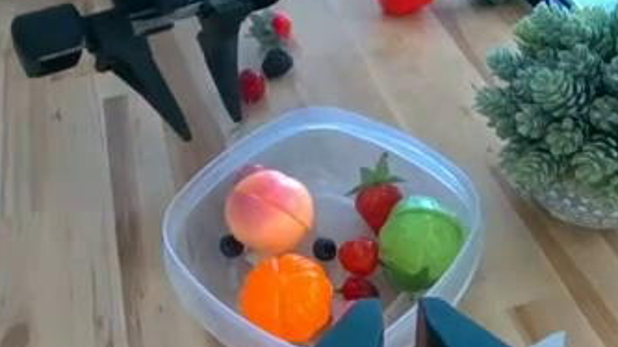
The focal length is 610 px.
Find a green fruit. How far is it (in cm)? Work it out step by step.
Location: (422, 238)
Endpoints: (391, 284), (443, 207)
Size in pixels = sqrt((443 - 391)^2 + (284 - 207)^2) = 93 px
Real size: about 5.8 cm
Depth = focal length * real size / size in pixels = 610 * 5.8 / 93 = 38.0 cm
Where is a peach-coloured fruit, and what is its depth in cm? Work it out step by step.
Location: (270, 208)
Endpoints: (233, 189), (306, 237)
Size in pixels = sqrt((306 - 233)^2 + (237 - 189)^2) = 87 px
Real size: about 5.7 cm
Depth = focal length * real size / size in pixels = 610 * 5.7 / 87 = 40.0 cm
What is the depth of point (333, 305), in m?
0.383
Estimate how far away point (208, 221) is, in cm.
43.2
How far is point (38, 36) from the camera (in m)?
0.358
